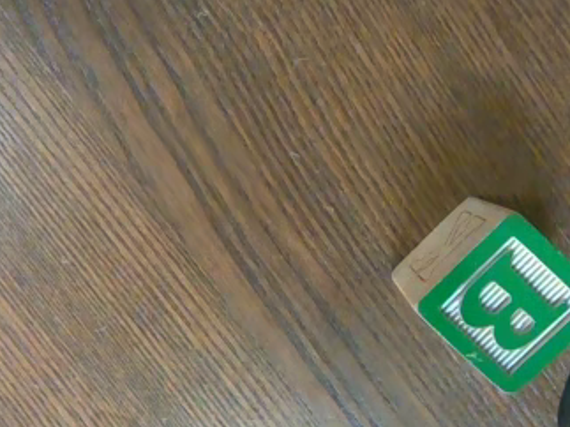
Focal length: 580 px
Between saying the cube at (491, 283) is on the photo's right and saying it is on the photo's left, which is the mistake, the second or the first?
the second

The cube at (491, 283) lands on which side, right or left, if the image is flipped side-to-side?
left

